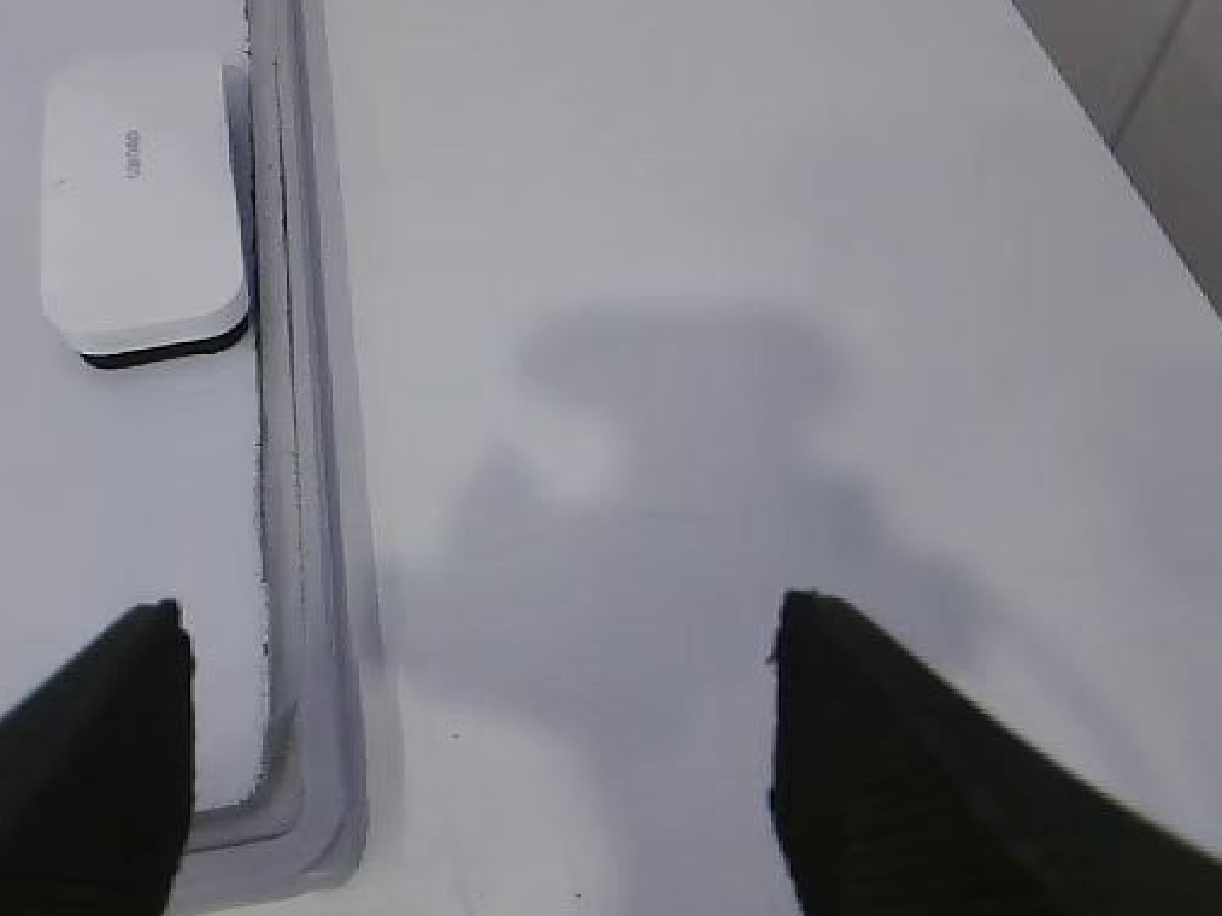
1. I want to know how far the white eraser at [143, 283] is from the camera.
roughly 36.9 cm
2. How wide is the white eraser at [143, 283], for grasping purposes?
roughly 6.2 cm
